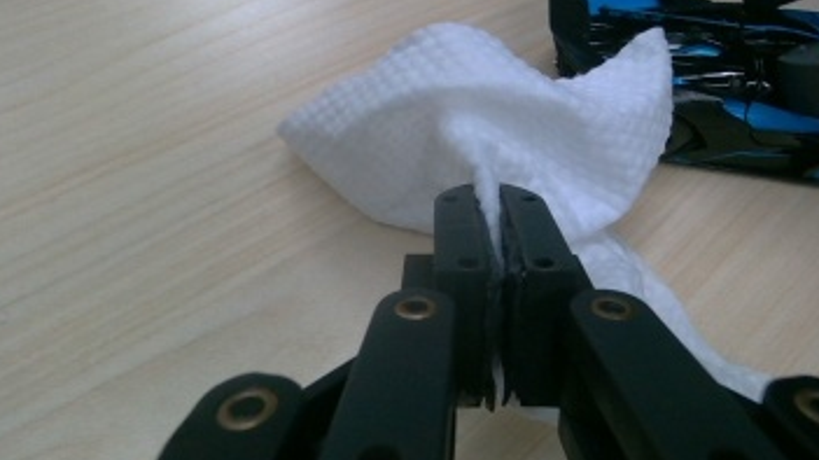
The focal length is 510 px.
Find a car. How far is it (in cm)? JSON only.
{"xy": [801, 85], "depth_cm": 13.9}
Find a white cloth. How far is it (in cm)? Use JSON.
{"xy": [451, 117], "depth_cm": 10.6}
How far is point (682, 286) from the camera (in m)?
0.148
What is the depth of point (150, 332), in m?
0.127
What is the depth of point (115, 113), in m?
0.161
